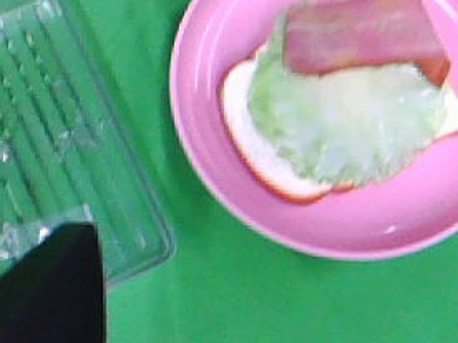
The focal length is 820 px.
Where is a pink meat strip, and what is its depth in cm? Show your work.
Location: (382, 27)
Edge pixels: (285, 27), (437, 38)
Apparent span = sqrt((437 - 285)^2 + (38 - 27)^2) = 152 px
Actual span: about 8.8 cm
Depth = focal length * actual span / apparent span = 820 * 8.8 / 152 = 47.5 cm
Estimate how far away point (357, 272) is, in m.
0.48
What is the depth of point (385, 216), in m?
0.48
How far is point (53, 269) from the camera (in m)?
0.10
